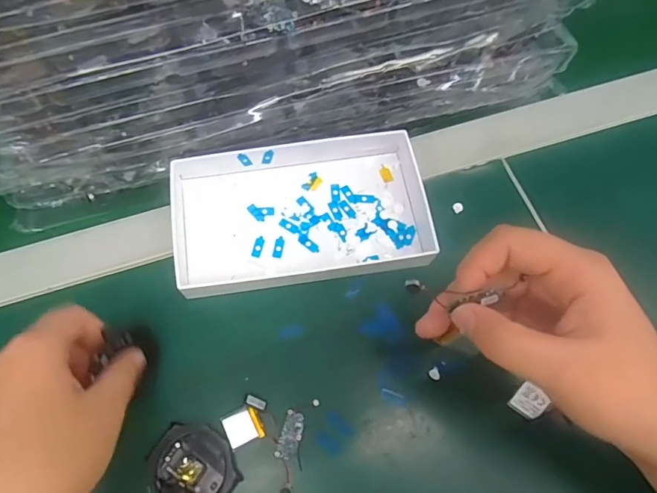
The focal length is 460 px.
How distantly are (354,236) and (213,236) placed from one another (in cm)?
10.2

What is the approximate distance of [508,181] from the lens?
0.361 metres

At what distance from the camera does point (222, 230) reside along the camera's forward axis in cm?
32.8

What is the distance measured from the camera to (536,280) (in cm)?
22.5

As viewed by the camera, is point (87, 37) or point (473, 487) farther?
point (473, 487)

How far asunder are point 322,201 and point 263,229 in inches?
1.92

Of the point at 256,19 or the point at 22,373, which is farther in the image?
the point at 256,19

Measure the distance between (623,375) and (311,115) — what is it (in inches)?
9.78

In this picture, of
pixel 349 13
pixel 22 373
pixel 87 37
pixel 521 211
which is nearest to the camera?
pixel 22 373

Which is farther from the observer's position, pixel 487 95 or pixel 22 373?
pixel 487 95

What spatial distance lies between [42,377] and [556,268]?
0.800ft

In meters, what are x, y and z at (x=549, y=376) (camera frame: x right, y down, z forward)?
(0.094, 0.055, 0.203)

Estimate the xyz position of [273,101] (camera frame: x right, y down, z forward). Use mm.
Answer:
(-40, -105, 326)

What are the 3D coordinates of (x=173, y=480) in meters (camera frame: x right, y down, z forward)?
(-0.093, 0.139, 0.266)

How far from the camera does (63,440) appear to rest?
200 mm

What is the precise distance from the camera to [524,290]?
23.4 centimetres

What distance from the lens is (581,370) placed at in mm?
201

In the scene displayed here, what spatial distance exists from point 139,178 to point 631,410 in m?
0.328

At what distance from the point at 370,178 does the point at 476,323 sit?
16.7 cm

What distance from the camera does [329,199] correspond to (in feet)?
1.131

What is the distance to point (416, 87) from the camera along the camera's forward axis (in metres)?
0.348

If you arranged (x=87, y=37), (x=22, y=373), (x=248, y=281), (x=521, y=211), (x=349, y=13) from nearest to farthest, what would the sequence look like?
(x=22, y=373)
(x=87, y=37)
(x=349, y=13)
(x=248, y=281)
(x=521, y=211)

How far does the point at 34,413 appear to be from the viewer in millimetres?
196
